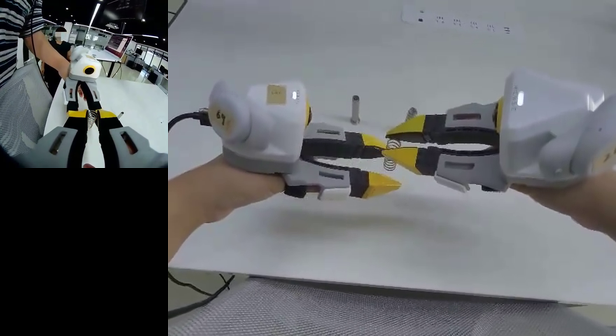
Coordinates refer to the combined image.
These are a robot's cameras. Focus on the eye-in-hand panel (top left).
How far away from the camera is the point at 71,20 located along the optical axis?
3893 millimetres

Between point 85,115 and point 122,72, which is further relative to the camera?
point 122,72

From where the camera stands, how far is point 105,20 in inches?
112.69

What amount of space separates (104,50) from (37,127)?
941 millimetres

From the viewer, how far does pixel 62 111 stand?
0.273 m

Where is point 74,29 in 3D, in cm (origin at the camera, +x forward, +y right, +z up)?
(445.0, -82.3, 408.7)

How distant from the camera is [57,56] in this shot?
0.238m

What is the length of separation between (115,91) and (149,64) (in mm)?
5490

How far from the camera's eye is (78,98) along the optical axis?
1.179 ft

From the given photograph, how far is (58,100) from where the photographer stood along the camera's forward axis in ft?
1.051

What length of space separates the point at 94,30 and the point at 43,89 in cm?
581.9

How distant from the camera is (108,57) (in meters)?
0.579

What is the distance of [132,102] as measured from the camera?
1.289 ft

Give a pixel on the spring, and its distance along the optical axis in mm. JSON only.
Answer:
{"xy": [92, 118], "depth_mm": 117}

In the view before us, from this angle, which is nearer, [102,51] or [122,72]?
[102,51]

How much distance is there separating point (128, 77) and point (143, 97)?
262.7 centimetres

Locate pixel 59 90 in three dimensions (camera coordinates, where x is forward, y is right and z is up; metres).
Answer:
(0.381, -0.134, -0.033)

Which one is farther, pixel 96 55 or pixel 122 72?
pixel 122 72
